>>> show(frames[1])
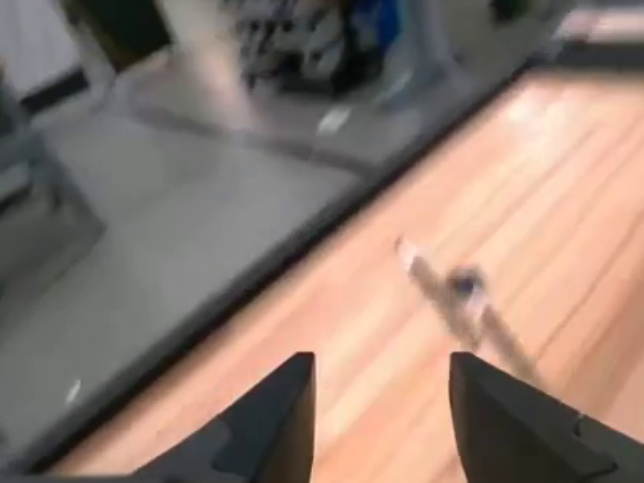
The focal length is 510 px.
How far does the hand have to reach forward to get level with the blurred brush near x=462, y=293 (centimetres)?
26.7cm
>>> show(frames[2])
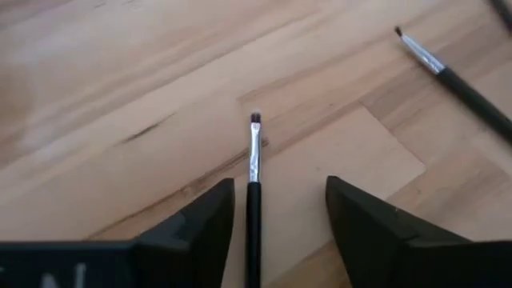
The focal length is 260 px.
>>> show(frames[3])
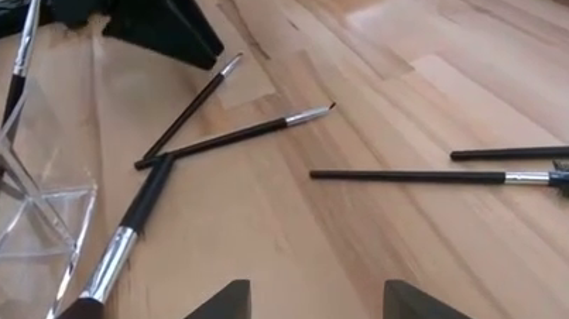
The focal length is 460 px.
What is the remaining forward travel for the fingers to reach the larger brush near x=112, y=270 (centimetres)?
11.4cm
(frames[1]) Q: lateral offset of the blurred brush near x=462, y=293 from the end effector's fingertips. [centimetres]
Right: 8.3cm
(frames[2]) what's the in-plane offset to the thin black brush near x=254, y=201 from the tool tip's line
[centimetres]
Left: 1.2cm / down: 0.2cm
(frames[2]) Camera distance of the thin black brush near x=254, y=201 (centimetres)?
10.5cm
